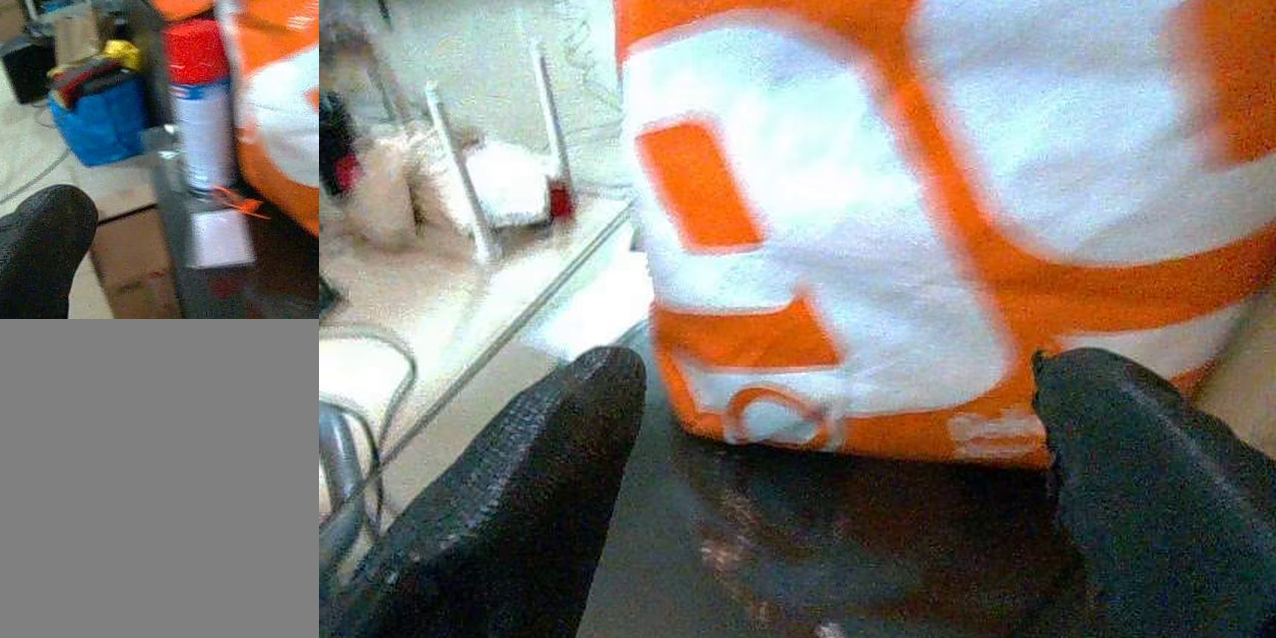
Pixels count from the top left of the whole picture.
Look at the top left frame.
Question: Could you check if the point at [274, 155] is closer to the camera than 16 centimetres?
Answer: no

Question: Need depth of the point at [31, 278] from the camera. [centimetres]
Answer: 7.1 centimetres, roughly.

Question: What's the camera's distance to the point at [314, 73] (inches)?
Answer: Estimated at 10.4 inches.

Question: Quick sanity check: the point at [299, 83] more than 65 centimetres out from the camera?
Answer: no

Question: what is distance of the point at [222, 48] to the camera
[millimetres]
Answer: Depth: 311 millimetres.

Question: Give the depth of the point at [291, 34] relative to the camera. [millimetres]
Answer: The depth is 264 millimetres.

